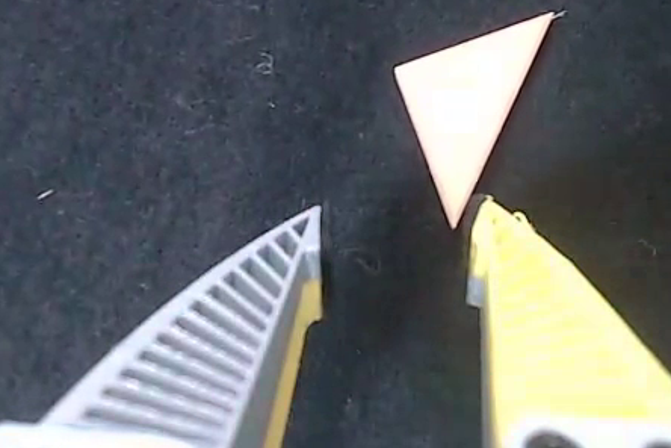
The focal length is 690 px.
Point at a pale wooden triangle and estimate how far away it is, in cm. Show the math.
Position in the image: (460, 91)
Endpoints: (394, 70), (504, 121)
Size in the image = sqrt((504 - 394)**2 + (121 - 70)**2) = 121 px
Actual size ~ 2.6 cm
Depth = focal length * actual size / size in the image = 690 * 2.6 / 121 = 14.8 cm
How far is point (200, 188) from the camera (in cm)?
15.0
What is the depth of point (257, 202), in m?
0.149
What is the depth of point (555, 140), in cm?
15.0
